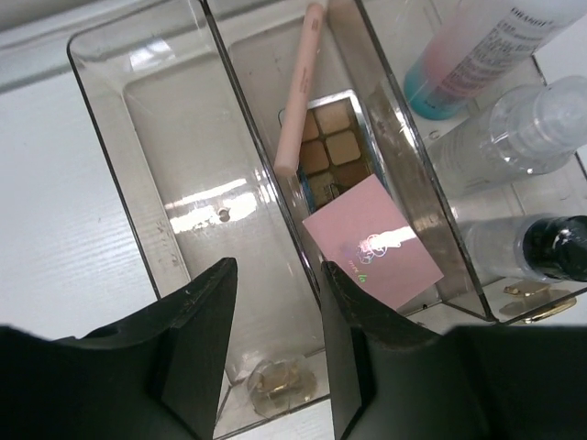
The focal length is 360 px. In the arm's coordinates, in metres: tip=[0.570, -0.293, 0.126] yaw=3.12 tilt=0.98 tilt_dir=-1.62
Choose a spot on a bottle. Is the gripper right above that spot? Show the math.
Bottle: pixel (530, 132)
Going straight down, the gripper lands at: (274, 264)
Error right in the image ≈ 0.100 m
Error up in the image ≈ 0.054 m
Image right, in the arm's axes = (cos(yaw), sin(yaw)) = (cos(3.12), sin(3.12)) = (-1.000, 0.022)
Image up, in the arm's axes = (-sin(yaw), cos(yaw)) = (-0.022, -1.000)
Move = error right · image right + error up · image up = 0.100 · (-1.000, 0.022) + 0.054 · (-0.022, -1.000) = (-0.101, -0.052) m
Target = tip + move = (0.570, -0.293) + (-0.101, -0.052) = (0.469, -0.345) m
Length of the move = √((-0.101)² + (-0.052)²) = 0.114 m
Lined up (within 0.02 m)? 0.114 ≥ 0.02, so no
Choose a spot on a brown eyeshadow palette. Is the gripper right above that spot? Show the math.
Brown eyeshadow palette: pixel (337, 153)
Going straight down, the gripper lands at: (274, 264)
Error right in the image ≈ 0.038 m
Error up in the image ≈ 0.071 m
Image right, in the arm's axes = (cos(yaw), sin(yaw)) = (cos(3.12), sin(3.12)) = (-1.000, 0.022)
Image up, in the arm's axes = (-sin(yaw), cos(yaw)) = (-0.022, -1.000)
Move = error right · image right + error up · image up = 0.038 · (-1.000, 0.022) + 0.071 · (-0.022, -1.000) = (-0.040, -0.070) m
Target = tip + move = (0.570, -0.293) + (-0.040, -0.070) = (0.530, -0.363) m
Length of the move = √((-0.040)² + (-0.070)²) = 0.081 m
Lined up (within 0.02 m)? 0.081 ≥ 0.02, so no
